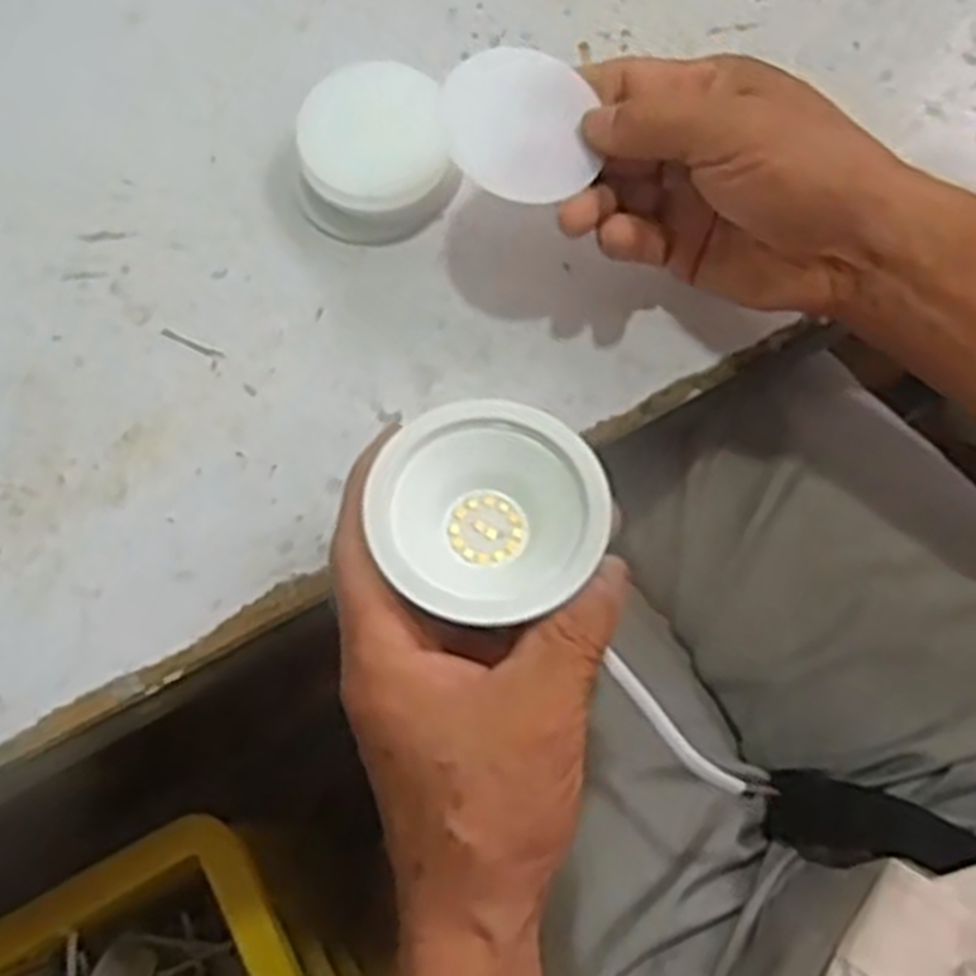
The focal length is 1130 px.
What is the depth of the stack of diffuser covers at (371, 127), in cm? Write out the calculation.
Edge pixels: (294, 137), (447, 138)
True size ~ 5.9 cm
Size in the image = sqrt((447 - 294)**2 + (138 - 137)**2) = 153 px
Distance = focal length * true size / size in the image = 1130 * 5.9 / 153 = 43.6 cm
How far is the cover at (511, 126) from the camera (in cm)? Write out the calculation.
Edge pixels: (440, 103), (598, 103)
True size ~ 5.3 cm
Size in the image = 598 - 440 = 158 px
Distance = focal length * true size / size in the image = 1130 * 5.3 / 158 = 37.9 cm
